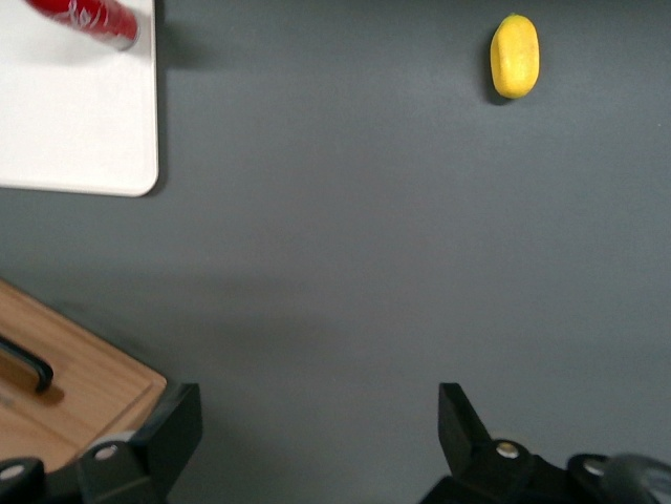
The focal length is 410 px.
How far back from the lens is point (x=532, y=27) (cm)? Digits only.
42.9
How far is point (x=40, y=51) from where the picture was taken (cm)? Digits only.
49.2
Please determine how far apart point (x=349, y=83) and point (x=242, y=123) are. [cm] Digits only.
14.1
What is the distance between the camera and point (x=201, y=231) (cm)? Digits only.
53.4
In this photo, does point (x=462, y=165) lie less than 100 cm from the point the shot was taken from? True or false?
True
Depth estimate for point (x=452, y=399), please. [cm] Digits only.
12.5
